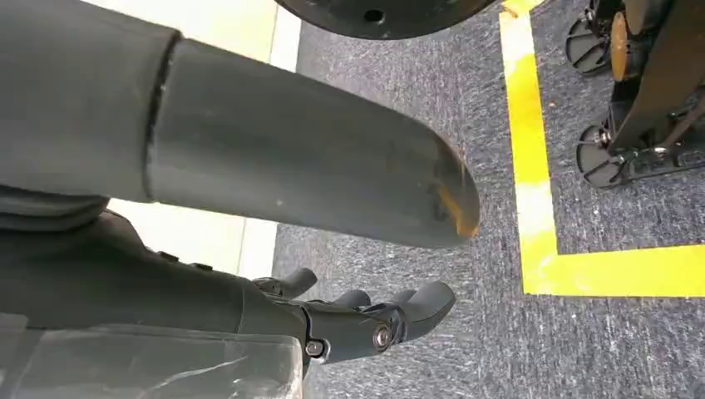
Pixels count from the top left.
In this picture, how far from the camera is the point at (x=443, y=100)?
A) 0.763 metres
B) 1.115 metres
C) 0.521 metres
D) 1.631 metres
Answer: A
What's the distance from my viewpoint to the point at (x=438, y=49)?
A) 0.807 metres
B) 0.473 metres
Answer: A
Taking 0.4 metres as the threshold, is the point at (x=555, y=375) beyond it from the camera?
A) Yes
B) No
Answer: A
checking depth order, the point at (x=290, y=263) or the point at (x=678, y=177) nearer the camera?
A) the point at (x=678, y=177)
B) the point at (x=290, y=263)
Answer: A
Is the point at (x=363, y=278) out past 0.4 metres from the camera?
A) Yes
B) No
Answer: A
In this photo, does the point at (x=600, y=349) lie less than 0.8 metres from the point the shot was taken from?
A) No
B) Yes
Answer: B
